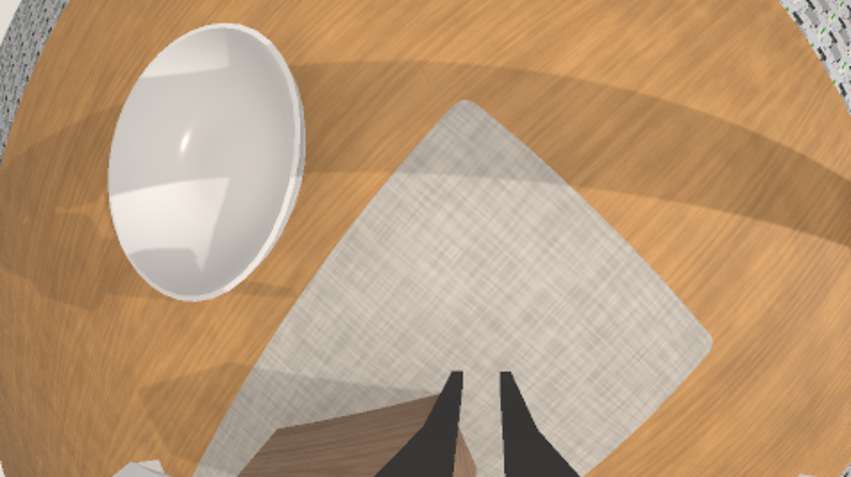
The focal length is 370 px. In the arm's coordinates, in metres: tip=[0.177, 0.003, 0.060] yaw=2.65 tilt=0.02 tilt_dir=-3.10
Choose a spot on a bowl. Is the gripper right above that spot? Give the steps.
Bowl: at (206, 161)
Where the gripper would land: (480, 315)
Offset right in the image ≈ -0.181 m
Offset up in the image ≈ 0.096 m
Image right, in the arm's axes = (cos(yaw), sin(yaw)) = (cos(2.65), sin(2.65)) = (-0.882, 0.472)
Image up, in the arm's axes = (-sin(yaw), cos(yaw)) = (-0.472, -0.882)
Move = offset right × image right + offset up × image up = -0.181 × (-0.882, 0.472) + 0.096 × (-0.472, -0.882) = (0.114, -0.170) m
Target = tip + move = (0.177, 0.003) + (0.114, -0.170) = (0.291, -0.167) m
Length of the move = √(0.114² + (-0.170)²) = 0.205 m
Lined up (within 0.02 m)? 0.205 ≥ 0.02, so no
